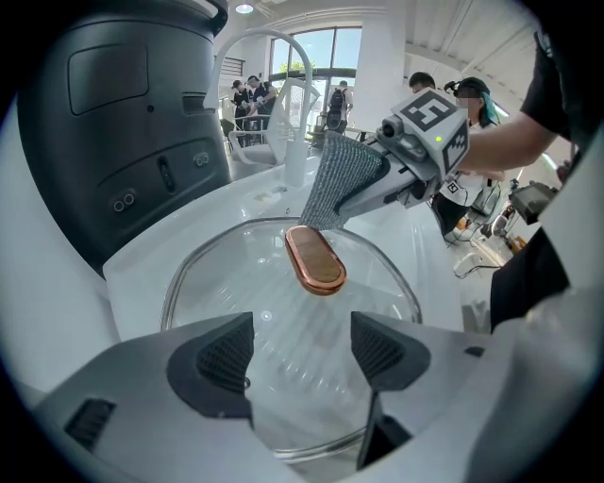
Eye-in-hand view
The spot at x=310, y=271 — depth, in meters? Depth: 0.102 m.
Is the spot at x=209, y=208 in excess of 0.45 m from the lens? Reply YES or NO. NO
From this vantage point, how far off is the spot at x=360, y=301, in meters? About 0.186 m.
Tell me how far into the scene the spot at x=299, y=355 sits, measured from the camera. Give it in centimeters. The depth is 13.6 cm.
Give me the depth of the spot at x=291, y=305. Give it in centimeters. Close to 18.3 cm.
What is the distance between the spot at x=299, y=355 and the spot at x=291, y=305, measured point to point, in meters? About 0.065 m, straight-line.
